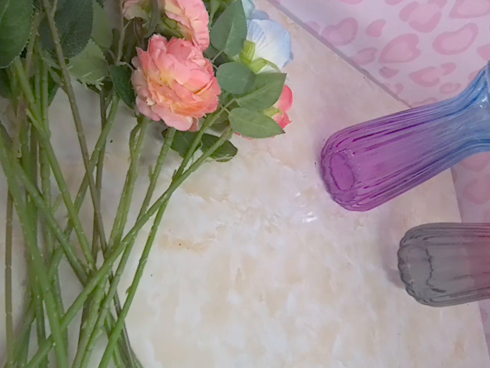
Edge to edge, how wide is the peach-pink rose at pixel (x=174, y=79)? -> 70 mm
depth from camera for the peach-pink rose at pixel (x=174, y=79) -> 303 mm
